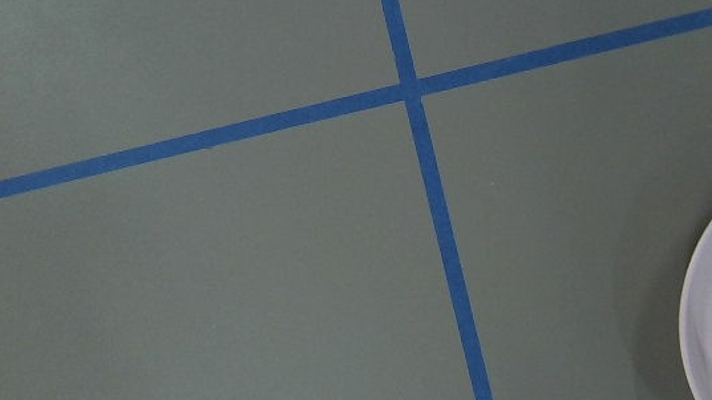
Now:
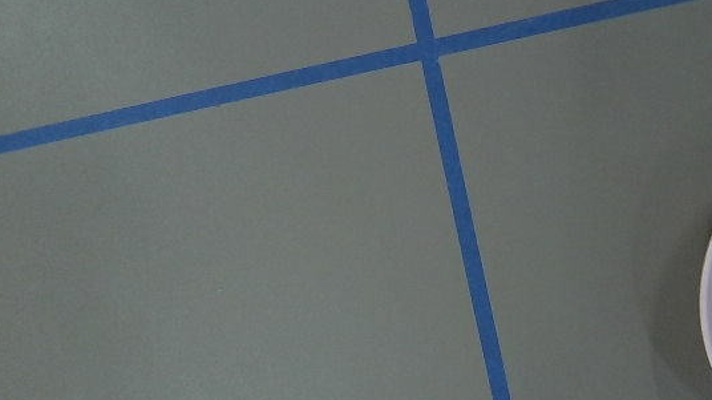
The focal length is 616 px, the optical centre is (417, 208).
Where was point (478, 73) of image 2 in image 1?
[460, 111]
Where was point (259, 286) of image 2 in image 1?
[253, 321]
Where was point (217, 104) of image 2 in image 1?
[209, 146]
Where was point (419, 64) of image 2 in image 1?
[402, 104]
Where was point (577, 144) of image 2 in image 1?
[557, 177]
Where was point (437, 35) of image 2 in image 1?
[419, 76]
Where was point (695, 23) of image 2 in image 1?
[668, 58]
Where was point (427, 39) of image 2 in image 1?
[409, 80]
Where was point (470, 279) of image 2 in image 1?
[457, 310]
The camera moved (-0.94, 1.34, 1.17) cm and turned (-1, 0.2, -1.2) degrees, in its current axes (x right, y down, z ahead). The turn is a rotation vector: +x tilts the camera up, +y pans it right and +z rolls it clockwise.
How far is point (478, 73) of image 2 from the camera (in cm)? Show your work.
Match in image 1: (460, 111)
Lens distortion: small
Without the rotation = (460, 111) rotated by (1, -0.2, 1.2) degrees = (460, 101)
Disparity in y = 101 - 73 = 28 px
Pixels from centre = 101 - 208 = -107 px
Depth = (focal length * move down - pixels from centre * move ahead) / disparity = (616 * 1.34 - (-107) * 1.17) / 28 = (825.44 - (-125.19)) / 28 = 950.63 / 28 = 34.0 cm
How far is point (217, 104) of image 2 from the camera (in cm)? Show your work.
Match in image 1: (209, 146)
Lens distortion: small
Without the rotation = (209, 146) rotated by (1, -0.2, 1.2) degrees = (208, 131)
Disparity in y = 131 - 104 = 27 px
Pixels from centre = 131 - 208 = -77 px
Depth = (focal length * move down - pixels from centre * move ahead) / disparity = (616 * 1.34 - (-77) * 1.17) / 27 = (825.44 - (-90.09)) / 27 = 915.53 / 27 = 33.9 cm
